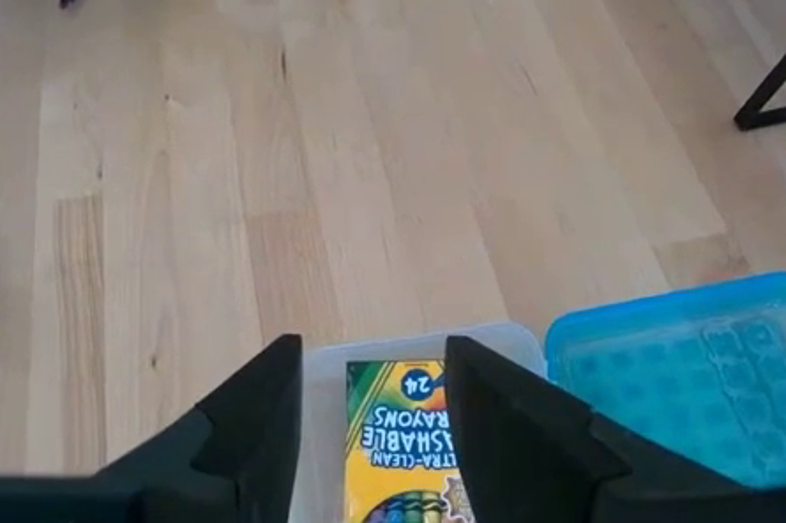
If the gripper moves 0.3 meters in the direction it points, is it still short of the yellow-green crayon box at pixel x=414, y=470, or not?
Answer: no
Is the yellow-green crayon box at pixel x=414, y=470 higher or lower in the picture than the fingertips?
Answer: lower
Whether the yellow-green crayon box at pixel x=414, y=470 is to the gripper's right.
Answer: yes
